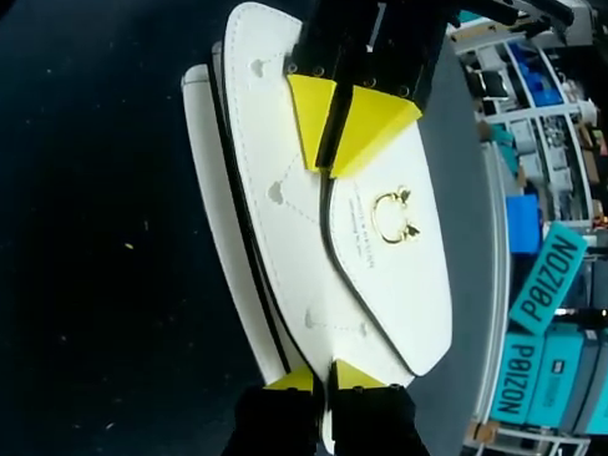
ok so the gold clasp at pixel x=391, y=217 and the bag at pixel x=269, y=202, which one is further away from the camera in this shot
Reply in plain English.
Checking the gold clasp at pixel x=391, y=217 against the bag at pixel x=269, y=202, the farther from the camera turns out to be the gold clasp.
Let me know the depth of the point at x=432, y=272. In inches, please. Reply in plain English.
The camera sees the point at x=432, y=272 at a depth of 5.9in.
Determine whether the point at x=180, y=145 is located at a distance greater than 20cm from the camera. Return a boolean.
false
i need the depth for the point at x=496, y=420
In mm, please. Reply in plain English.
Relative to the camera, the point at x=496, y=420 sits at a depth of 570mm.
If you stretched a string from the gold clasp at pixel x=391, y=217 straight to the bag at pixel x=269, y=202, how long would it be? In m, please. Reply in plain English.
The straight-line distance between the gold clasp at pixel x=391, y=217 and the bag at pixel x=269, y=202 is 0.068m.
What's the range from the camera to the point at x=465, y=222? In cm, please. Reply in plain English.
The point at x=465, y=222 lies at roughly 31.3cm from the camera.
